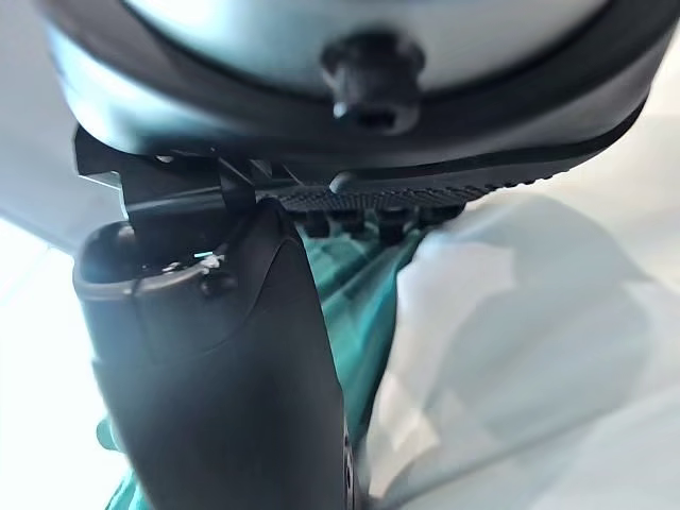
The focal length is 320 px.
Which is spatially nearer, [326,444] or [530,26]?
[530,26]

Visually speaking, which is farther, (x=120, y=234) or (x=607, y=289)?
(x=607, y=289)

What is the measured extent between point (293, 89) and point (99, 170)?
41 millimetres

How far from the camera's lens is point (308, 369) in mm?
67

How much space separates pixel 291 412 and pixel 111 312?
3.6 cm

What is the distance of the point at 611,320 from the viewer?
93 millimetres

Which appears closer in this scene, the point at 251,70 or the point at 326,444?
the point at 251,70

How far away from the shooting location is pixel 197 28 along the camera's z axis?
43 millimetres

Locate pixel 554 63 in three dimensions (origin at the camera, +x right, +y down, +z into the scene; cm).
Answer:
(3.1, -3.0, 4.8)

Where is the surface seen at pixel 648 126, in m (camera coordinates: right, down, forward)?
(0.109, -0.048, 0.113)

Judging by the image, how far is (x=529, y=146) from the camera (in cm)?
6.1

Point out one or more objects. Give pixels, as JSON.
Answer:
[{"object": "green cloth", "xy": [355, 292]}]

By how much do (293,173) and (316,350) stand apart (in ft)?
0.124

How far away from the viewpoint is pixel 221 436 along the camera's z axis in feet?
0.177

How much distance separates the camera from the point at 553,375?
90mm

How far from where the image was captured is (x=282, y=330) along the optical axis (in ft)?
0.200

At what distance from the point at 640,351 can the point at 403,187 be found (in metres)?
0.079

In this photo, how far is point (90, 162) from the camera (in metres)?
0.060
